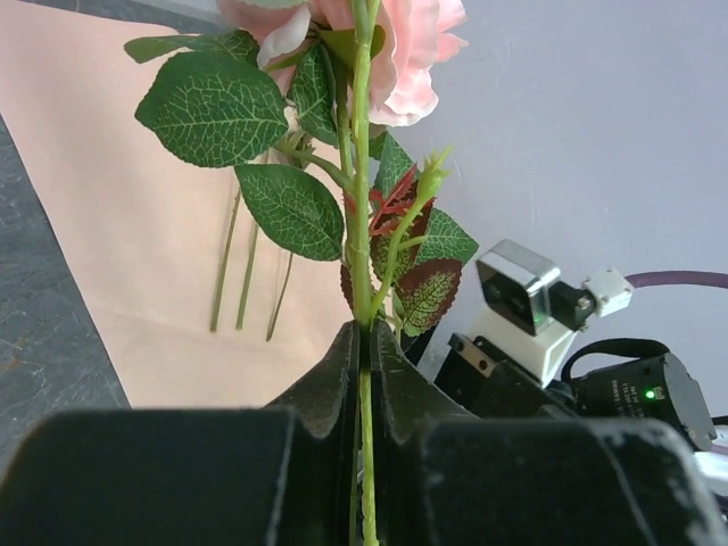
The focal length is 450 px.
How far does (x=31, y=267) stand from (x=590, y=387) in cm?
46.8

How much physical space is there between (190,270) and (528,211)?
1.815ft

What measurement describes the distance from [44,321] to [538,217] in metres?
0.700

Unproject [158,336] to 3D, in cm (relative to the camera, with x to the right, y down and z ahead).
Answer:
(-22.4, 6.5, 46.8)

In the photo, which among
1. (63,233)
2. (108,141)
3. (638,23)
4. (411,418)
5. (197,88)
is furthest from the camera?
(638,23)

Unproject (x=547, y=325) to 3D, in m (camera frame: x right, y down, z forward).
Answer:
(0.097, 0.028, 0.243)

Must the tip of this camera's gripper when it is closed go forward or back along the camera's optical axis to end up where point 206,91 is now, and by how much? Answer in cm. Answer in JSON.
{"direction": "back", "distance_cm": 1.9}

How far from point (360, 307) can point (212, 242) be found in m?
0.461

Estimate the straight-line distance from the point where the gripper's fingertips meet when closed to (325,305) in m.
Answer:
0.533

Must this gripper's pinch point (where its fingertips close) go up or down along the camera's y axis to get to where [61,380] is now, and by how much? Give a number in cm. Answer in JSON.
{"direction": "down", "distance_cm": 7.5}

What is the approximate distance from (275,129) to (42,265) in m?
0.388

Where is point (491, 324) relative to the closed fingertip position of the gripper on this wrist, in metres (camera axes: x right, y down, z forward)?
(0.075, 0.011, 0.118)

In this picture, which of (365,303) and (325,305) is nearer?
(365,303)

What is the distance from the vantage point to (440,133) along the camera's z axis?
2.665 feet

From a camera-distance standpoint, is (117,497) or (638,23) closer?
(117,497)

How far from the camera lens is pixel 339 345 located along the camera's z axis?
0.120 meters

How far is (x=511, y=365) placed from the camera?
0.240m

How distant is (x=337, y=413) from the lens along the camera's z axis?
0.076 meters

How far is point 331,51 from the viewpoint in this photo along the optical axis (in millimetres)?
132

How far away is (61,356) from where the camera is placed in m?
0.397

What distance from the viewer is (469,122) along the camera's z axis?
0.780 meters

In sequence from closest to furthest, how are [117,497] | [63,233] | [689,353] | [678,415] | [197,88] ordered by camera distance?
[117,497], [197,88], [678,415], [63,233], [689,353]

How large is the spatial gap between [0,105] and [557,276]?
516mm

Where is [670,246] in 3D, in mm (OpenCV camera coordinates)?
(456, -43, 670)

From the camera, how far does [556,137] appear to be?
71.5cm

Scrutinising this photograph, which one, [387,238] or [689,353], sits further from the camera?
[689,353]

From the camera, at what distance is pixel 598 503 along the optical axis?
0.030 metres
